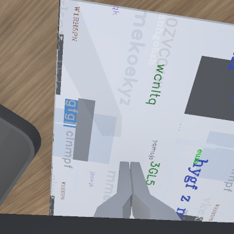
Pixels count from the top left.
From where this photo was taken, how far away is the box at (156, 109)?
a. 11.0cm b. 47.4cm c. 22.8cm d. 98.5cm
a
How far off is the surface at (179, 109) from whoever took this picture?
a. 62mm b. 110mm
b
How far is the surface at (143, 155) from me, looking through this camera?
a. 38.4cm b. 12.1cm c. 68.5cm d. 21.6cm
b
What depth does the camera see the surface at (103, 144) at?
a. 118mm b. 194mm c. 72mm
a
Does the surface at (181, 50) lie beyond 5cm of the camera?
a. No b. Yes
b
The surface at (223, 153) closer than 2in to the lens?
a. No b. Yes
a
